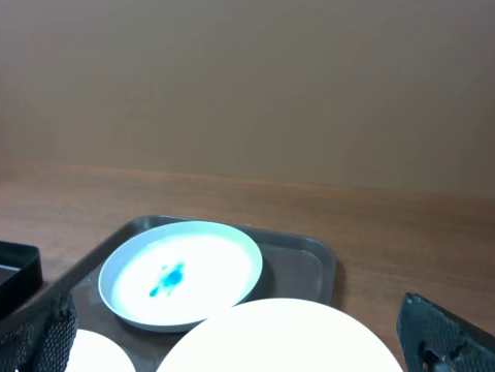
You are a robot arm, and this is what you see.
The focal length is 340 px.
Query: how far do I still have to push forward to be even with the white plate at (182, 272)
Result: 245 mm
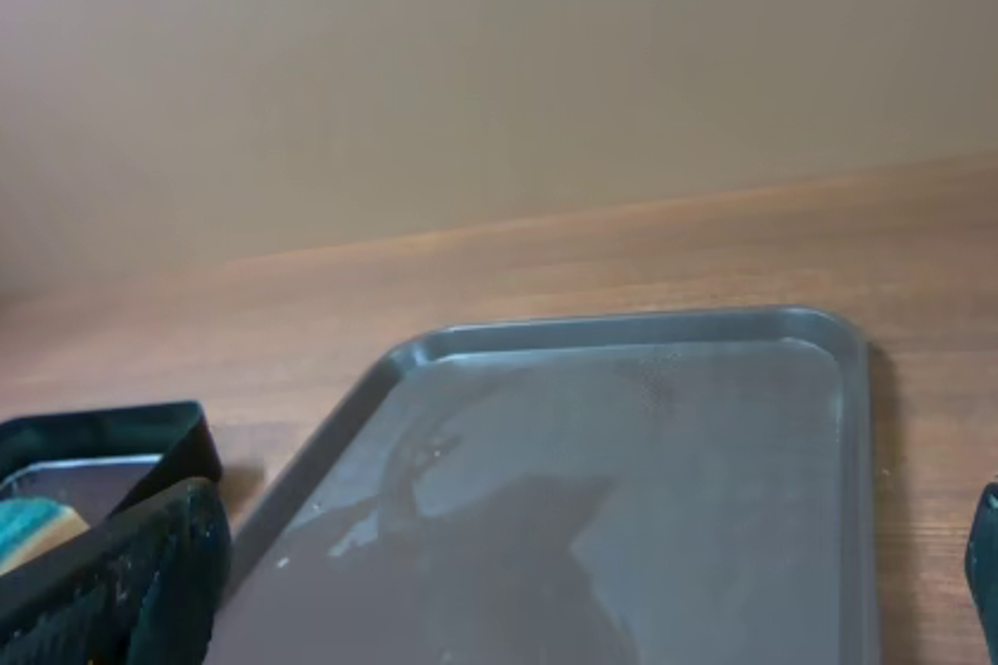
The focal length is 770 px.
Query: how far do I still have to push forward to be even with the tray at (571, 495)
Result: 207 mm
